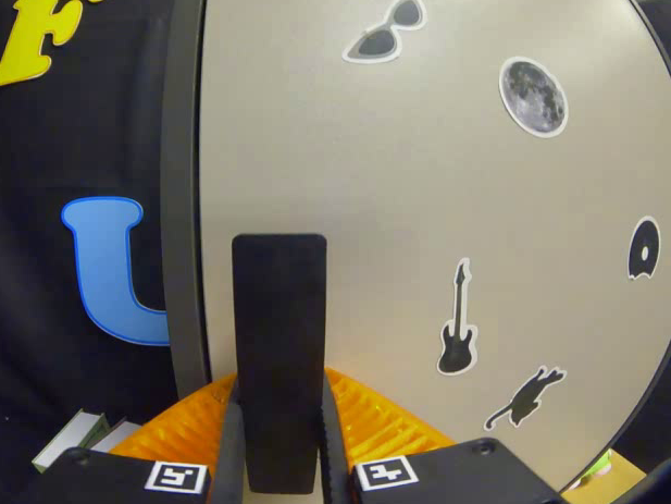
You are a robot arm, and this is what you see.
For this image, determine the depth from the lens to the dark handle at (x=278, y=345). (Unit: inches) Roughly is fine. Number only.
4
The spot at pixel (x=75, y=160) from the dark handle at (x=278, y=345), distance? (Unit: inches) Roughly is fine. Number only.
23
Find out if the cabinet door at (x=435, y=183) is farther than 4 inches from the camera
Yep.
